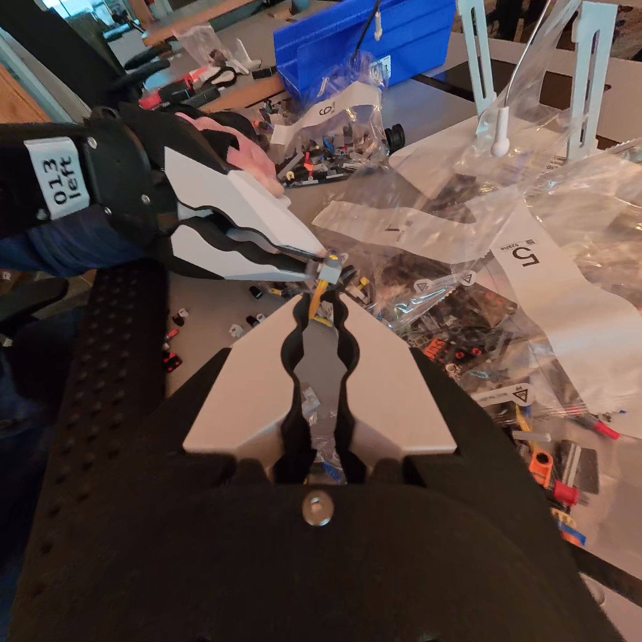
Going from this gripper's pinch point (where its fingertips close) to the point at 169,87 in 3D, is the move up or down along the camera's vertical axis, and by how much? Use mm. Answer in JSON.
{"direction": "up", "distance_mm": 611}

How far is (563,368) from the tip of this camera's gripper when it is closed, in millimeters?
145

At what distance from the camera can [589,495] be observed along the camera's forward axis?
0.141m

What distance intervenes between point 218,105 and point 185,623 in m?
0.831

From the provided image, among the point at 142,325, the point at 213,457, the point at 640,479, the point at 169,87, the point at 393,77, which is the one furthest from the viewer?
the point at 169,87

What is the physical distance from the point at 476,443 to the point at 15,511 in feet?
1.478

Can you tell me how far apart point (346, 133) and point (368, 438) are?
43.0cm

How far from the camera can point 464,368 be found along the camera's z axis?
0.182 m

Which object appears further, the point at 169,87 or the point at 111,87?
the point at 111,87

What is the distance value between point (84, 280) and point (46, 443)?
675 mm

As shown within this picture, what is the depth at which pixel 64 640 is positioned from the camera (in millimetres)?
36

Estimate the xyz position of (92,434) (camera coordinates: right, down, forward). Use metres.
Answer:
(-0.186, 0.092, 0.219)

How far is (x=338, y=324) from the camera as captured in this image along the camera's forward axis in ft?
0.403

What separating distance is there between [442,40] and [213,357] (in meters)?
0.683

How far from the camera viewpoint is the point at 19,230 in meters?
0.140

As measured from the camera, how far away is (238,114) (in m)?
0.460

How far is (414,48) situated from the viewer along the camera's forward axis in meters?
0.470

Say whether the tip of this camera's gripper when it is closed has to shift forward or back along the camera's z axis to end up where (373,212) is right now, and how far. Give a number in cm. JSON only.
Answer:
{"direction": "forward", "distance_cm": 13.4}

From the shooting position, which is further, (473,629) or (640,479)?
(640,479)

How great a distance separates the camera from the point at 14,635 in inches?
6.30

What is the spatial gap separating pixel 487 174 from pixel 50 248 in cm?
48.4

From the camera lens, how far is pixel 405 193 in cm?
32.2

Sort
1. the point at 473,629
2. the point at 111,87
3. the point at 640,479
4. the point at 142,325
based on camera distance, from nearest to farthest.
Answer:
the point at 473,629 < the point at 640,479 < the point at 142,325 < the point at 111,87

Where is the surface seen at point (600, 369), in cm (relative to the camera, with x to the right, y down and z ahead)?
(15.1, 2.7, 14.6)

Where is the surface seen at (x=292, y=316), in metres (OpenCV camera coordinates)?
(-0.012, -0.002, 0.111)

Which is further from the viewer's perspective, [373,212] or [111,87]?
[111,87]

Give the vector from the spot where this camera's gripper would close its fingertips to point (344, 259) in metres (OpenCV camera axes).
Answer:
(0.024, -0.049, 0.129)
